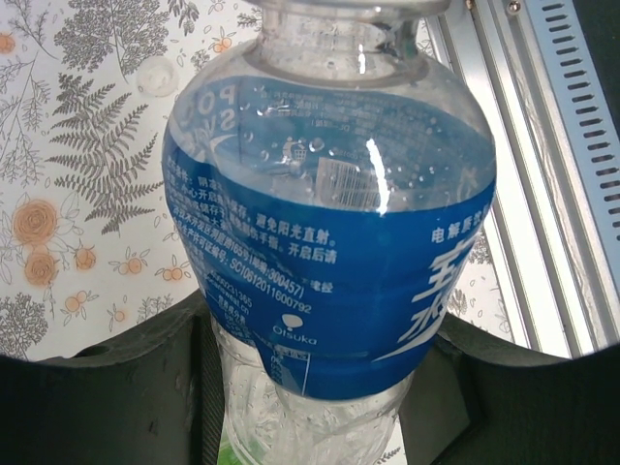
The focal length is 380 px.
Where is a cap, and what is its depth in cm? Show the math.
Position in the image: (157, 76)
Edges: (136, 77), (178, 77)
Apparent size = 178 - 136 = 42 px
Actual size ~ 3.9 cm
Distance from the camera = focal length * actual size / apparent size = 380 * 3.9 / 42 = 35.3 cm
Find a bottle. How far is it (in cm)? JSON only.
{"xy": [329, 242], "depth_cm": 5.8}
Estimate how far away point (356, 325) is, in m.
0.064
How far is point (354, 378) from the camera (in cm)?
7.2
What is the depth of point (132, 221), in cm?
32.2
